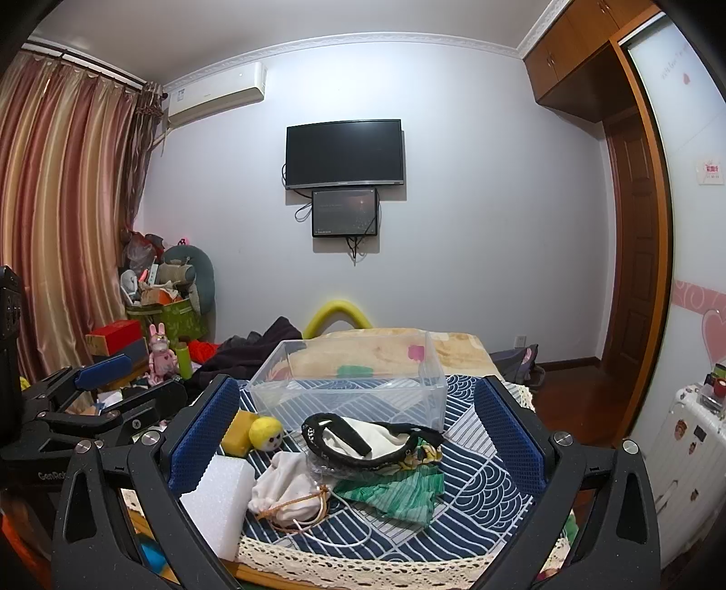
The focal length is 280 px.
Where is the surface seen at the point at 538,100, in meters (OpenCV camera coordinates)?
(1.309, -1.438, 1.284)

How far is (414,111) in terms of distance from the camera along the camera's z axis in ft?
4.81

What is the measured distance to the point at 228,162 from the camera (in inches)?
64.13

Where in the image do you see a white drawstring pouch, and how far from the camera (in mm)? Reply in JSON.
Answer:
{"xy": [286, 490], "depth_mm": 229}

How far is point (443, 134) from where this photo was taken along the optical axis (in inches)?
58.44

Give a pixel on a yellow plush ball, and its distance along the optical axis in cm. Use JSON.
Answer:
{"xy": [266, 431], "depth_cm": 30.4}

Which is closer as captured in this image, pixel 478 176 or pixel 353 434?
pixel 353 434

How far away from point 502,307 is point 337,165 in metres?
1.38

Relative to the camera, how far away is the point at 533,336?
170.5 cm

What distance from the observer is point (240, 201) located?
1681 mm

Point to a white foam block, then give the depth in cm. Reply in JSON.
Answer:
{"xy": [218, 499], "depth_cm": 19.3}

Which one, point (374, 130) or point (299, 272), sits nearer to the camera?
point (374, 130)

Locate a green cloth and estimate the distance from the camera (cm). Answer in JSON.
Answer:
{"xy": [395, 493], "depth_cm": 21.9}

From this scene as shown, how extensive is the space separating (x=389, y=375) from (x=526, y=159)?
1821mm

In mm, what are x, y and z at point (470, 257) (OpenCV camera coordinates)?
(718, -278, 1635)

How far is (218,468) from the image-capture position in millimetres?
227

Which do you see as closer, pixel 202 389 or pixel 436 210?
pixel 202 389

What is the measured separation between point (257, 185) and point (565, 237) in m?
2.14

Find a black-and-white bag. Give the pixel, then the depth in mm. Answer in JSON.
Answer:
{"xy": [363, 440], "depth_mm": 260}

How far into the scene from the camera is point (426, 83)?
1.41 m

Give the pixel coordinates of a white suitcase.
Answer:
(685, 449)

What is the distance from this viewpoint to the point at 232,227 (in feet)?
5.64

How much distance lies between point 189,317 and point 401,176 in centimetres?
160.2
